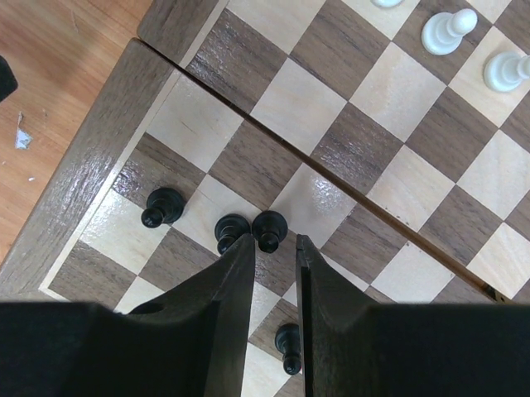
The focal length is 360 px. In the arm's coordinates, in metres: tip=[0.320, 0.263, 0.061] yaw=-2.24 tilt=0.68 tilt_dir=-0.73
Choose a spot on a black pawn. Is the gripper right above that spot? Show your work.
Black pawn: at (271, 225)
Where the gripper would land: (274, 243)
Error right in the picture ~ -0.001 m
Error up in the picture ~ 0.007 m
Picture right, in the arm's axes = (cos(yaw), sin(yaw)) = (cos(-2.24), sin(-2.24)) = (-0.620, -0.784)
Picture up, in the arm's axes = (-sin(yaw), cos(yaw)) = (0.784, -0.620)
Move = error right * picture right + error up * picture up = -0.001 * (-0.620, -0.784) + 0.007 * (0.784, -0.620) = (0.006, -0.004) m
Goal = tip + move = (0.320, 0.263) + (0.006, -0.004) = (0.326, 0.259) m
Distance to move = sqrt(0.006**2 + (-0.004)**2) = 0.007 m
Lined up (within 0.02 m)? 0.007 < 0.02, so yes
